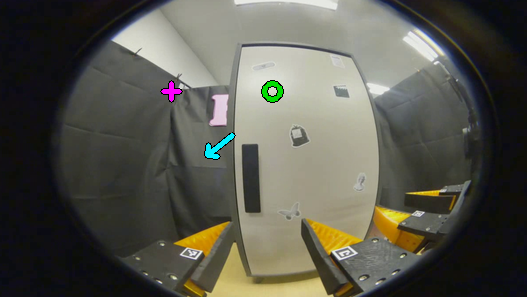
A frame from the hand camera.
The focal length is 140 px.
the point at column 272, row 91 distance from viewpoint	30.4 cm
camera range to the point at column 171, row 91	109.8 cm
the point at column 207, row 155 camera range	110.0 cm
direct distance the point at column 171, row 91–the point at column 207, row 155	85.0 cm
